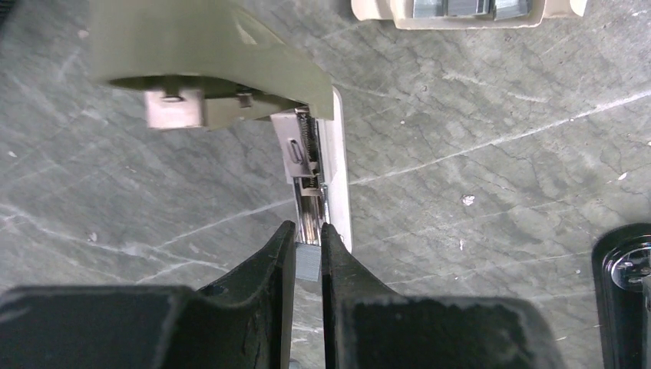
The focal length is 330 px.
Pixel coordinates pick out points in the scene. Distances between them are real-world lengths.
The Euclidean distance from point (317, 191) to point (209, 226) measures 102 mm.
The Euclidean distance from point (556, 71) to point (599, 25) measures 21 mm.
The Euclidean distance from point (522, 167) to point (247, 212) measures 157 mm.
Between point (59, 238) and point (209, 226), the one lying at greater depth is point (59, 238).
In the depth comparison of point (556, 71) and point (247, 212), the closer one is point (556, 71).
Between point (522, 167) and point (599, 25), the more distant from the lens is point (522, 167).
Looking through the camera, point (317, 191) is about 156 mm away.
